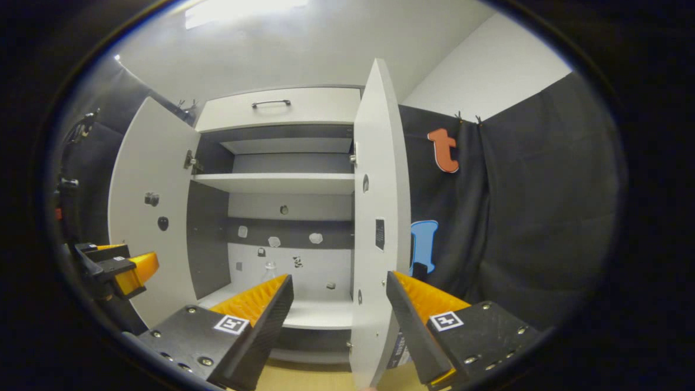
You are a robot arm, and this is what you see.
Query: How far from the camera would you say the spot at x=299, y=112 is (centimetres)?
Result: 46.6 centimetres from the camera.
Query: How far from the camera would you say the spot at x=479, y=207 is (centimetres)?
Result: 82.2 centimetres from the camera.
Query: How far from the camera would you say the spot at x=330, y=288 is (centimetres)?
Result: 65.6 centimetres from the camera.
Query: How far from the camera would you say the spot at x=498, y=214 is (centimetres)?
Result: 75.5 centimetres from the camera.
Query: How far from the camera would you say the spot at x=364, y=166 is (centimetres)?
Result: 32.3 centimetres from the camera.
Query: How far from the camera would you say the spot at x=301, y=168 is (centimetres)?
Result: 71.9 centimetres from the camera.
